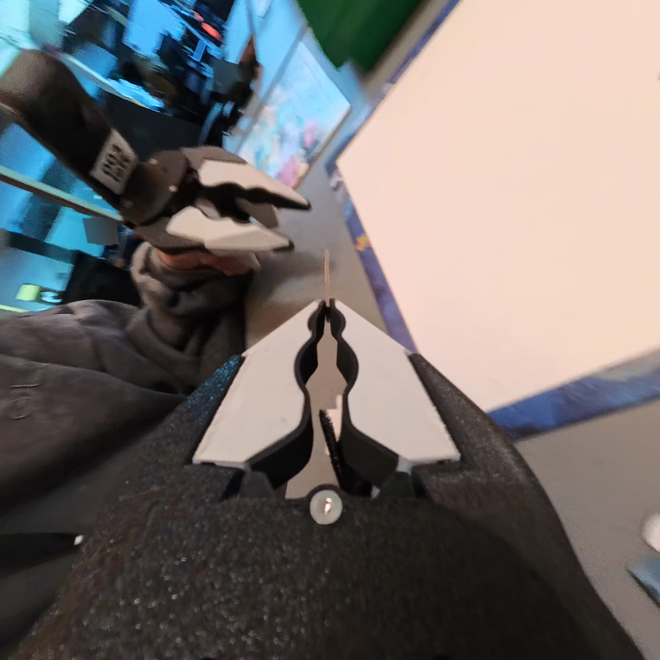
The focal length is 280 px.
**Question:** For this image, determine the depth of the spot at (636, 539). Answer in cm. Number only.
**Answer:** 9.1

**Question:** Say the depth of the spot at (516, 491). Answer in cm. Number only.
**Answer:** 5.7

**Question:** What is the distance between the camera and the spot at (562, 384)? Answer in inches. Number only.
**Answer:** 4.5

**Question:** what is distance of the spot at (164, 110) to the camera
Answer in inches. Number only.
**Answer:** 140.6

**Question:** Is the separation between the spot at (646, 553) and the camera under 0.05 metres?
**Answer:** Nope.

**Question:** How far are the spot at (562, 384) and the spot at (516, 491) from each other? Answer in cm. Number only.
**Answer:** 8.2

